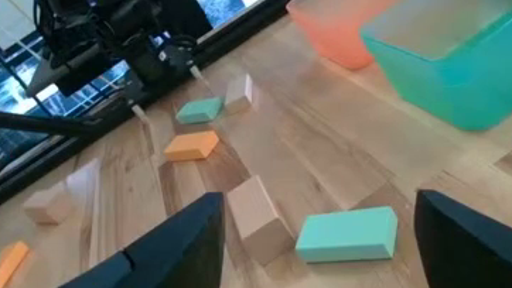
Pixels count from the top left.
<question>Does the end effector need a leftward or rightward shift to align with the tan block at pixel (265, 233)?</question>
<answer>left</answer>
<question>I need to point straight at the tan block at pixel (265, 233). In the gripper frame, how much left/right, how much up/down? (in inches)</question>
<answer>left by 0.9; down by 4.7</answer>
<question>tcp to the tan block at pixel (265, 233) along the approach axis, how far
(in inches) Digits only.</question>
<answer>6.8</answer>
